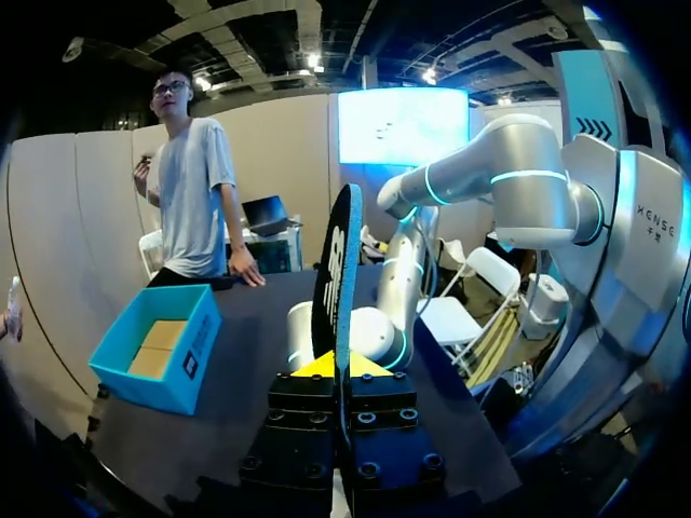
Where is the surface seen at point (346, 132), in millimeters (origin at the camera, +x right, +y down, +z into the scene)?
(21, -1091, 1658)

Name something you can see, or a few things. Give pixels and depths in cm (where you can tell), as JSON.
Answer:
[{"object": "insole", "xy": [336, 260]}, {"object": "blue box", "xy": [158, 351], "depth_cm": 49.2}]

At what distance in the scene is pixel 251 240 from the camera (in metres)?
1.584

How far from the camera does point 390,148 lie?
5.156 feet

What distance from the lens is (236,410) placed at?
0.390m

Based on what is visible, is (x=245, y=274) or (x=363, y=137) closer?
(x=245, y=274)

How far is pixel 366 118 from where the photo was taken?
59.88 inches

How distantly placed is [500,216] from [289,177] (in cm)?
206.2

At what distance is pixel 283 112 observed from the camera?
1.760m

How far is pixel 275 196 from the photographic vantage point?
1.868 metres

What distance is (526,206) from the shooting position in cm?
20.3

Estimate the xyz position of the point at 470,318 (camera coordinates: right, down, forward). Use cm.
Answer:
(74.3, 32.0, 116.6)

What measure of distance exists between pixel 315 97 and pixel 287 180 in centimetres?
87.9

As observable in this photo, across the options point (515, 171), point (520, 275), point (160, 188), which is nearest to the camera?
point (515, 171)

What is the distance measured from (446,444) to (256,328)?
1.971ft

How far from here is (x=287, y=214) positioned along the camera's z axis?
2.161 meters

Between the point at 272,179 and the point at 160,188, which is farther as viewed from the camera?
the point at 272,179

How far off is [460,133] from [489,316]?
5.236ft
